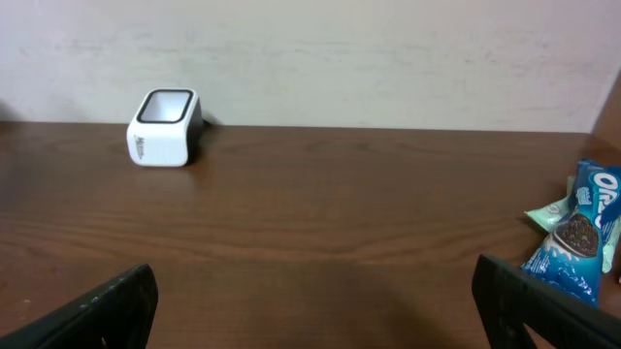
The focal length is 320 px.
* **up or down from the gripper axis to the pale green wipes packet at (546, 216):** down
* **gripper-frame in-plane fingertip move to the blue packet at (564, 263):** right by 23.2 centimetres; down by 12.1 centimetres
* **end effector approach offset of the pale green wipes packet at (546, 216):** 22.6 centimetres
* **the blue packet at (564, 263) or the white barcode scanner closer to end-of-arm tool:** the blue packet
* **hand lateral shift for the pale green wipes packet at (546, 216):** right by 26.5 centimetres
